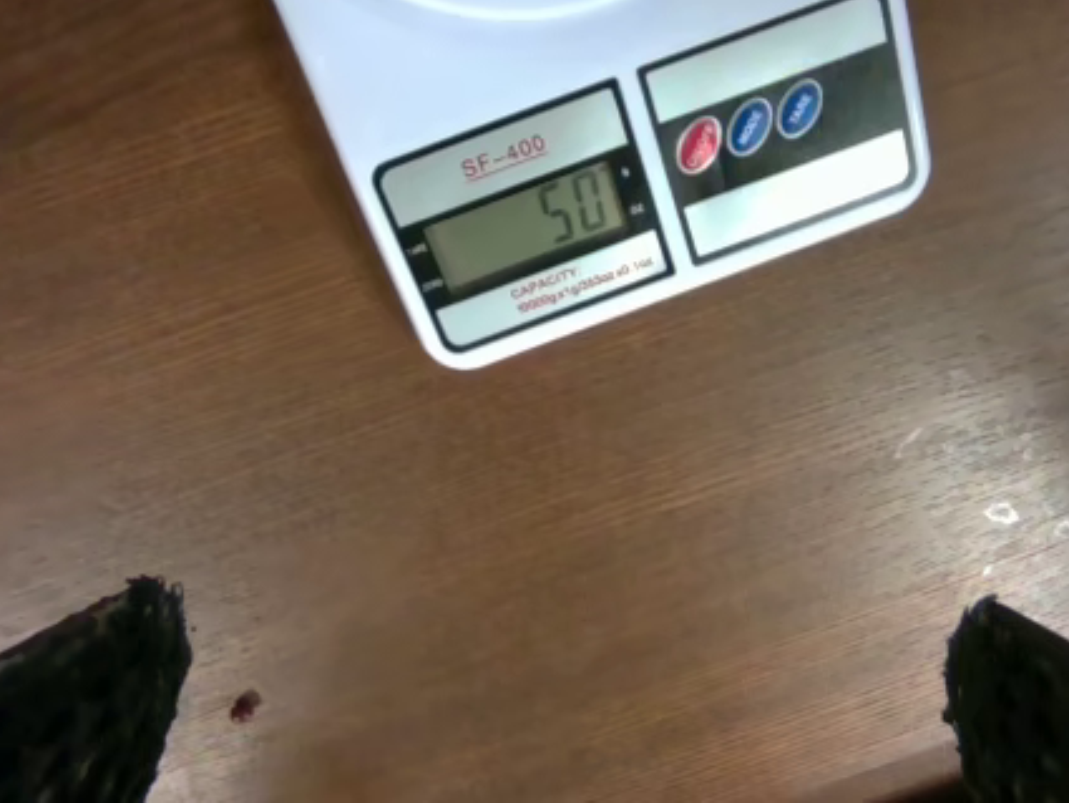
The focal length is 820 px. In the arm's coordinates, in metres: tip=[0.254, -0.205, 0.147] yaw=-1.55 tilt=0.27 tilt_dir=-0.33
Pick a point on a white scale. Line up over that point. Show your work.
White scale: pixel (622, 119)
Where the gripper would land: (533, 356)
Error right in the image ≈ 0.023 m
Error up in the image ≈ 0.069 m
Image right, in the arm's axes = (cos(yaw), sin(yaw)) = (cos(-1.55), sin(-1.55)) = (0.021, -1.000)
Image up, in the arm's axes = (-sin(yaw), cos(yaw)) = (1.000, 0.021)
Move = error right × image right + error up × image up = 0.023 × (0.021, -1.000) + 0.069 × (1.000, 0.021) = (0.069, -0.022) m
Goal = tip + move = (0.254, -0.205) + (0.069, -0.022) = (0.323, -0.227) m
Distance to move = √(0.069² + (-0.022)²) = 0.072 m
Lined up before the move (within 0.02 m)? 0.072 ≥ 0.02, so no
